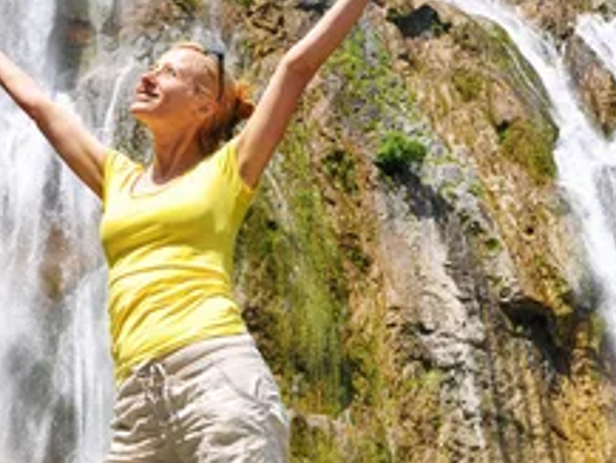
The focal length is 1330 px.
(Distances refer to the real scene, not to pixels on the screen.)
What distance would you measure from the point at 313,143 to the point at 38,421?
639 cm

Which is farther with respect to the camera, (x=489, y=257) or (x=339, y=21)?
(x=489, y=257)

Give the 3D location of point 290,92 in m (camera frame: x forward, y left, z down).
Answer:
(3.69, 0.05, -0.38)

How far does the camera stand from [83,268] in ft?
56.2

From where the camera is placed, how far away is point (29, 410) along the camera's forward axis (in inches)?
632

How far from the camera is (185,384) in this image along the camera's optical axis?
335cm

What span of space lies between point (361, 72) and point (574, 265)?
178 inches

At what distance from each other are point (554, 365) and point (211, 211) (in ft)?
53.4

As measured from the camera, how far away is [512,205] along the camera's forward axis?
2056 cm

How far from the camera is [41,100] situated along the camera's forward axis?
3.97 metres

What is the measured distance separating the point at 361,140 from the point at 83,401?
652cm

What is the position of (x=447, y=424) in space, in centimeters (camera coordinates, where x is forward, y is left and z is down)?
(1770, -180, 253)

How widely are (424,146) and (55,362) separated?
6.96 metres

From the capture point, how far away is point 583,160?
73.1 feet

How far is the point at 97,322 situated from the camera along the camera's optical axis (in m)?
16.6

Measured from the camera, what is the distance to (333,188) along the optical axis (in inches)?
771

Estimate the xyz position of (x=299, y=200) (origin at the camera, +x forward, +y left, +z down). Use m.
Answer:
(18.92, 0.14, -0.43)

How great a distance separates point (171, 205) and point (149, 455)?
26.5 inches

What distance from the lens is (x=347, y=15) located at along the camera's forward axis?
12.2 feet

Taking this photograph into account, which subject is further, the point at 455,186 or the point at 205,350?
the point at 455,186

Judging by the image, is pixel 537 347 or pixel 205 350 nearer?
pixel 205 350
